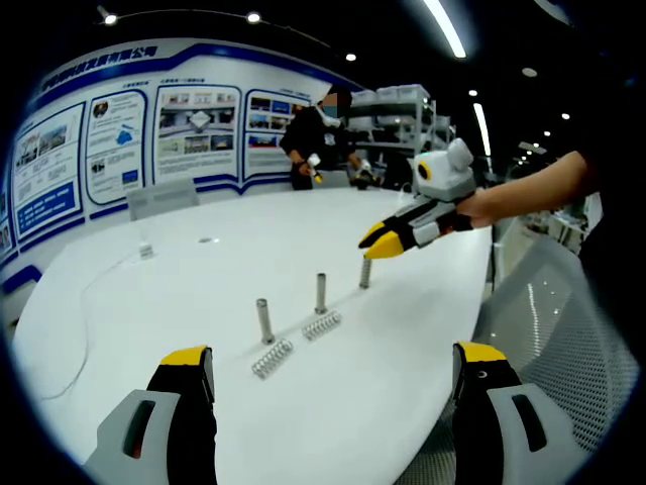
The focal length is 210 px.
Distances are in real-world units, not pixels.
A straight line from pixel 350,307 to pixel 397,148 would be two hundred thirty-four centimetres long.
The distance of pixel 323,130 from pixel 307,75 is about one hundred seventy-three centimetres.
Along the camera's viewing axis, pixel 350,307 is thirty centimetres out.
The z-distance from the camera to pixel 397,148 is two hundred fifteen centimetres.
